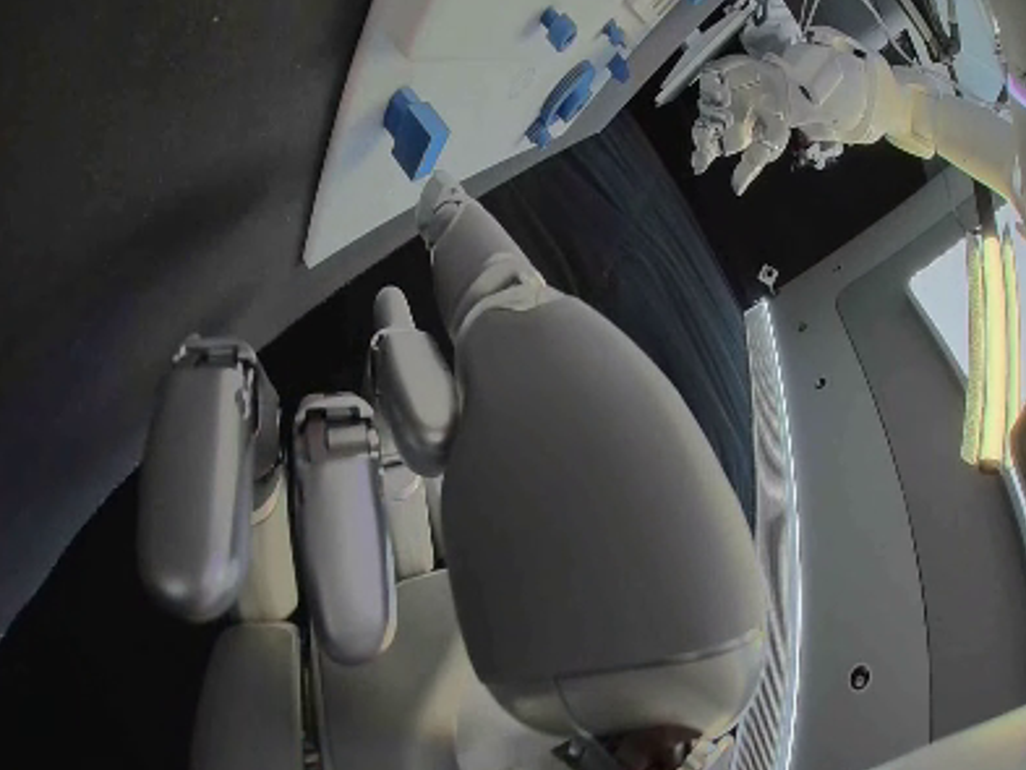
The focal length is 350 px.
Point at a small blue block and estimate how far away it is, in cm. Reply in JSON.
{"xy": [419, 131], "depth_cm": 12.0}
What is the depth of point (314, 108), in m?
0.103
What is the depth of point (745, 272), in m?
2.504
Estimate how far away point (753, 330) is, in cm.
244.3
